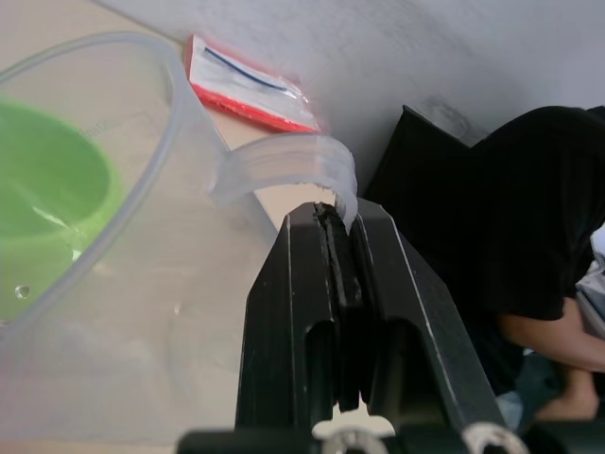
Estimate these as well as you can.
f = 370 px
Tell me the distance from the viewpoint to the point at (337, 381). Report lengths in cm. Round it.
6 centimeters
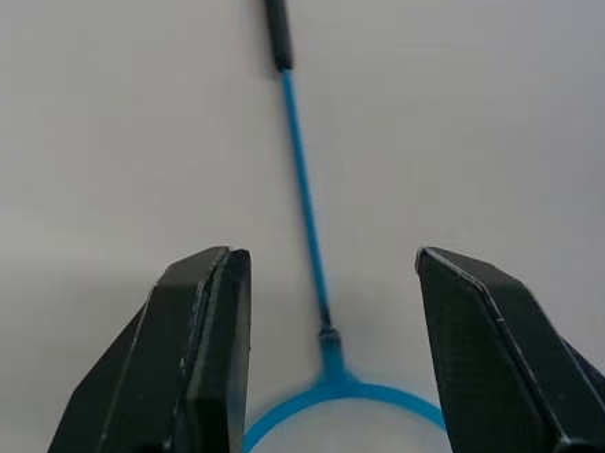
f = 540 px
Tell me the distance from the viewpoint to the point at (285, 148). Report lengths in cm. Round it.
13 centimeters
